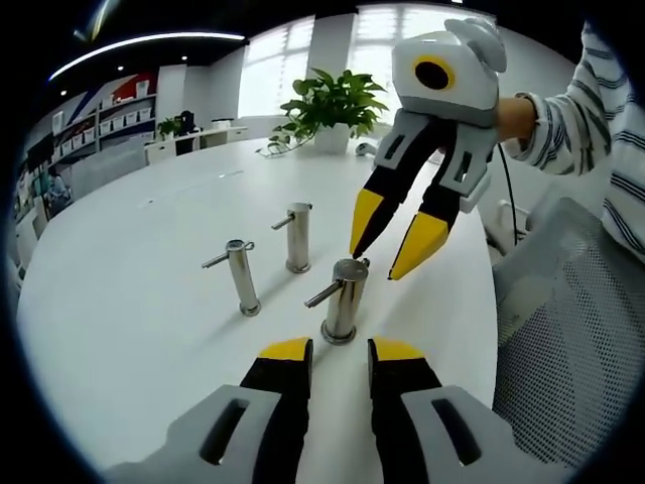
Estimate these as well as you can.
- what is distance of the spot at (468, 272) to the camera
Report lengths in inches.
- Around 9 inches.
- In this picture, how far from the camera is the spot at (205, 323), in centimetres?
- Around 14 centimetres.
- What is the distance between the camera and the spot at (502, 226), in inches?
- Around 47 inches.
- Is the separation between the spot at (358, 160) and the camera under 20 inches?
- No.
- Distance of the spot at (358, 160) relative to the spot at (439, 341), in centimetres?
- Around 69 centimetres.
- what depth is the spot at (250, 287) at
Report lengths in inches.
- Around 6 inches.
